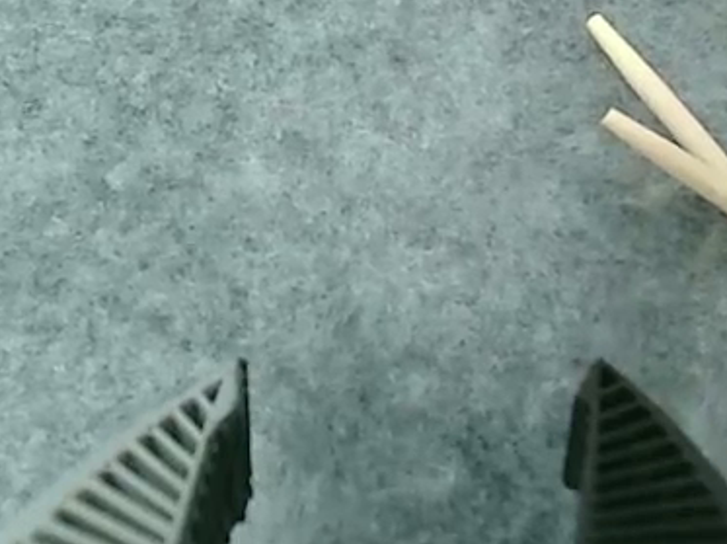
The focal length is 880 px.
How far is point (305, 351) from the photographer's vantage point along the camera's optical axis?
0.508 feet

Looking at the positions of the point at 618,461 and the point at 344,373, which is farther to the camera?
the point at 344,373

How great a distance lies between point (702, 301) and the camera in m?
0.157

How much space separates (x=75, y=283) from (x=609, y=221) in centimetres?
9.7

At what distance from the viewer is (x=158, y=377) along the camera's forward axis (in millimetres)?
154

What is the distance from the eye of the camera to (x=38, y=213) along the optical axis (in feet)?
0.522

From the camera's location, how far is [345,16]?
0.545ft

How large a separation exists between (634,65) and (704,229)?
0.032 m

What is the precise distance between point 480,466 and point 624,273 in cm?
4.3

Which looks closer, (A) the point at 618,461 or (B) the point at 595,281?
(A) the point at 618,461

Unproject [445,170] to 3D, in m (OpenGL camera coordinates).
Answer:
(0.015, 0.019, -0.161)

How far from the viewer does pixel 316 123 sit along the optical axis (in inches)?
6.39

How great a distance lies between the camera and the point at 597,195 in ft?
0.525

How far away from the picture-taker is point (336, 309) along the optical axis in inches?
6.15

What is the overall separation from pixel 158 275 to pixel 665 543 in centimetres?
9.8

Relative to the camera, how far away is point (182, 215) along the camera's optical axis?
0.522 feet

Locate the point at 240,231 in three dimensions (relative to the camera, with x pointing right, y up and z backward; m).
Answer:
(-0.022, 0.007, -0.159)

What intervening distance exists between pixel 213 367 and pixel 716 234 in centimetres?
9.3

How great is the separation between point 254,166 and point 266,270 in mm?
19

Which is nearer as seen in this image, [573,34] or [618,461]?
[618,461]

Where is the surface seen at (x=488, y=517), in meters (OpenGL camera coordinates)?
(0.021, -0.041, -0.150)
